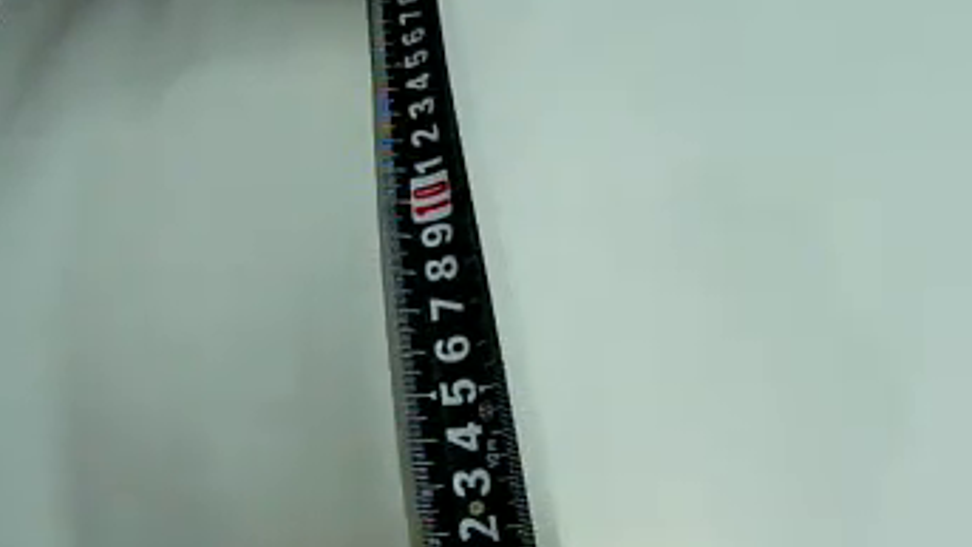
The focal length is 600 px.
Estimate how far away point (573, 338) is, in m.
0.146
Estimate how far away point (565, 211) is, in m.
0.158
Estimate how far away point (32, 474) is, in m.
0.130
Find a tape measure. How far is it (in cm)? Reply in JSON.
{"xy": [463, 460], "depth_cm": 11.5}
